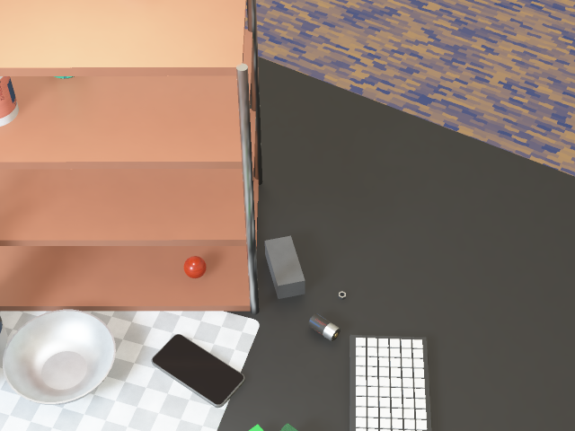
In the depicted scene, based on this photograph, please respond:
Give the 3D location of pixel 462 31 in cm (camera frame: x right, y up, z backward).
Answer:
(57.8, 60.8, -326.5)

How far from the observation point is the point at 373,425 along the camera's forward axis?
1.552m

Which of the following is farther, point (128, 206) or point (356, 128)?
point (356, 128)

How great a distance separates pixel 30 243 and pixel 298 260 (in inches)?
18.22

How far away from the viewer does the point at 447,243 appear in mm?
1817

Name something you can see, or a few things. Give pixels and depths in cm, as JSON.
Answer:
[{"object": "block", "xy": [285, 267], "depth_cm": 173.4}, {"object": "bowl", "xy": [58, 356], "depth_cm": 165.3}]

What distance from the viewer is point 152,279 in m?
1.745

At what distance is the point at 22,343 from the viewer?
1639mm

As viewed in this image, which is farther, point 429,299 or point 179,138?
point 429,299

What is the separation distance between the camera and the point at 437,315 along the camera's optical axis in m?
1.711

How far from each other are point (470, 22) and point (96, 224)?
2.042 meters

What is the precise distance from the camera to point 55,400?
5.204ft

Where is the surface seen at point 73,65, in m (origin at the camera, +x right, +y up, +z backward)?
(-0.284, 0.198, -1.309)

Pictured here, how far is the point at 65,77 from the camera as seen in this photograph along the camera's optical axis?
1.553 metres

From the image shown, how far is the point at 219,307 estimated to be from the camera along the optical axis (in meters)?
1.710

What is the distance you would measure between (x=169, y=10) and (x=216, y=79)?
7.66 inches

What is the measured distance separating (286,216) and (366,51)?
1.463 metres

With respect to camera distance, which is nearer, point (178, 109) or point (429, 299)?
point (178, 109)
